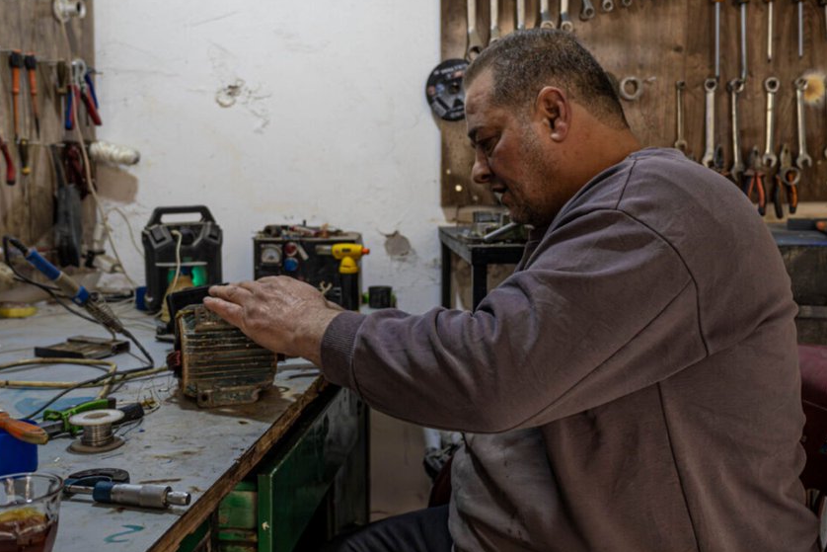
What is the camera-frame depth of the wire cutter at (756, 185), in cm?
239.3
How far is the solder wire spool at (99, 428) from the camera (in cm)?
102.1
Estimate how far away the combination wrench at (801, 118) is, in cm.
242.2
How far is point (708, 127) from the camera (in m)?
2.426
